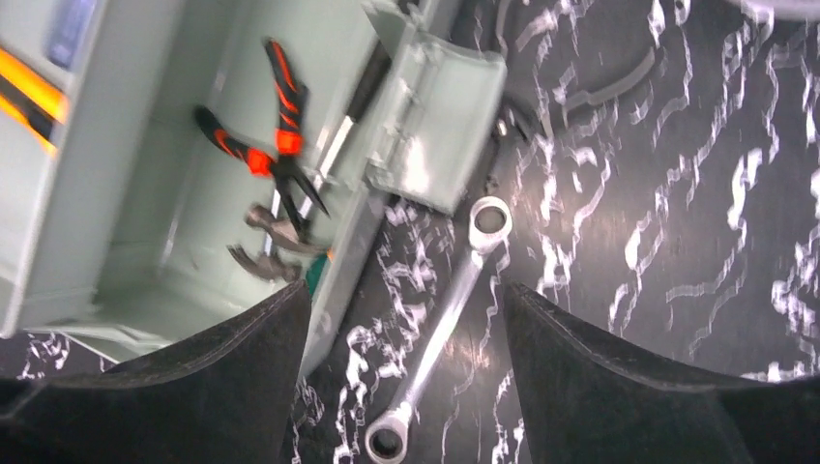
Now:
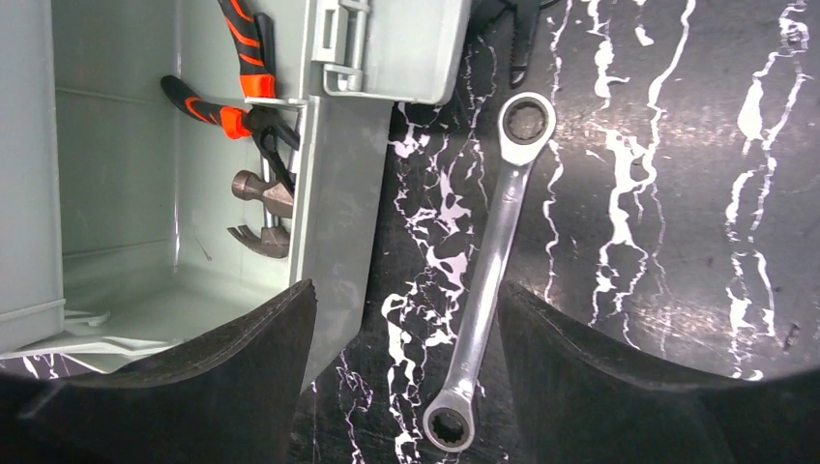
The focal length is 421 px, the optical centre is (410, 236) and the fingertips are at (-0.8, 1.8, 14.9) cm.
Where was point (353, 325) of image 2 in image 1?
[321, 349]
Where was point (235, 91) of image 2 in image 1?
[259, 135]
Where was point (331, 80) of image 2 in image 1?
[374, 174]
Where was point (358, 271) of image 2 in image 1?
[336, 305]
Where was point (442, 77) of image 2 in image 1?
[455, 191]
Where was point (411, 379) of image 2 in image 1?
[360, 402]
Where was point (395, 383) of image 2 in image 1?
[345, 403]
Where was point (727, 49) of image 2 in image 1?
[624, 207]
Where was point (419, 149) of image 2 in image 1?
[407, 222]
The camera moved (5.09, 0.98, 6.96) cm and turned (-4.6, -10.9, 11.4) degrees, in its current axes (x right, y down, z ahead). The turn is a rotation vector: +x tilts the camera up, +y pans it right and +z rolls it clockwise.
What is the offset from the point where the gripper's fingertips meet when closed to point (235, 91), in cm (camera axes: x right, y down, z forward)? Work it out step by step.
Match in image 1: (259, 135)
Lens distortion: small
With the camera's turn undone = (259, 135) rotated by (4.6, 10.9, -11.4) degrees = (323, 128)
Parallax in x = 323 - 235 = 88 px
Pixels from centre = 323 - 410 = -87 px
Depth = (focal length · move right - pixels from centre · move ahead) / parallax = (421 · 5.09 - (-87) · 6.96) / 88 = (2142.89 - (-605.52)) / 88 = 2748.41 / 88 = 31.2 cm
Right of the camera = (x - centre x) · depth / focal length = (235 - 410) · 31.2 / 421 = -13.0 cm
Down from the camera = (y - centre y) · depth / focal length = (91 - 236) · 31.2 / 421 = -10.7 cm
Offset = (right, down, depth) - fingertips = (-13.0, -10.7, 31.2) - (-0.8, 1.8, 14.9) = (-12.2, -12.5, 16.3) cm
Would closing now pinch that exact spot? no
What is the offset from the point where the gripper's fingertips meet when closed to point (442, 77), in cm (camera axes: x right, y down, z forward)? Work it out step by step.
Match in image 1: (455, 191)
Lens distortion: small
With the camera's turn undone = (455, 191) rotated by (4.6, 10.9, -11.4) degrees = (525, 138)
Parallax in x = 525 - 442 = 83 px
Pixels from centre = 525 - 410 = 115 px
Depth = (focal length · move right - pixels from centre · move ahead) / parallax = (421 · 5.09 - 115 · 6.96) / 83 = (2142.89 - 800.4) / 83 = 1342.49 / 83 = 16.2 cm
Right of the camera = (x - centre x) · depth / focal length = (442 - 410) · 16.2 / 421 = 1.2 cm
Down from the camera = (y - centre y) · depth / focal length = (77 - 236) · 16.2 / 421 = -6.1 cm
Offset = (right, down, depth) - fingertips = (1.2, -6.1, 16.2) - (-0.8, 1.8, 14.9) = (2.0, -7.9, 1.3) cm
Would closing now pinch that exact spot? no
